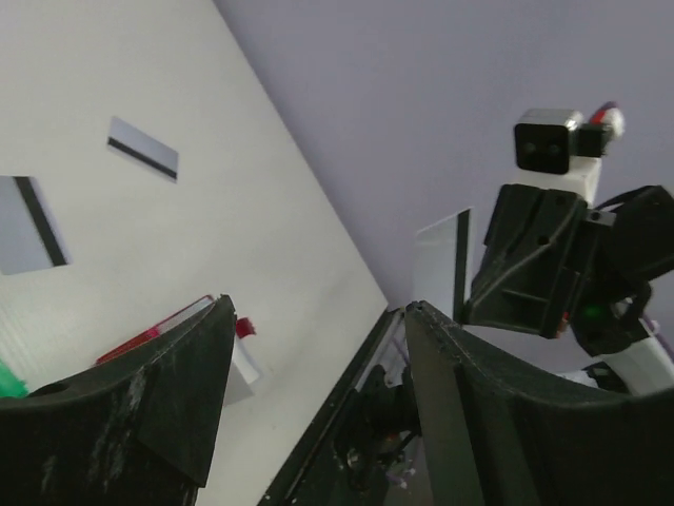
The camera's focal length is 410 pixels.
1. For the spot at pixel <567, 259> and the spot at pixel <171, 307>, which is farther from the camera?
the spot at pixel <171, 307>
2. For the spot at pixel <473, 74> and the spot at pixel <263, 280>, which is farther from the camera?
the spot at pixel <473, 74>
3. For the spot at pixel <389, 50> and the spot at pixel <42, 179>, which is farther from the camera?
the spot at pixel <389, 50>
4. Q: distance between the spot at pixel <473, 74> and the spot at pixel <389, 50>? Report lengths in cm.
~15.4 cm
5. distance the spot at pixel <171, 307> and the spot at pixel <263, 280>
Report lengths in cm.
~15.6 cm
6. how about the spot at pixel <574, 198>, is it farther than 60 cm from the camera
no
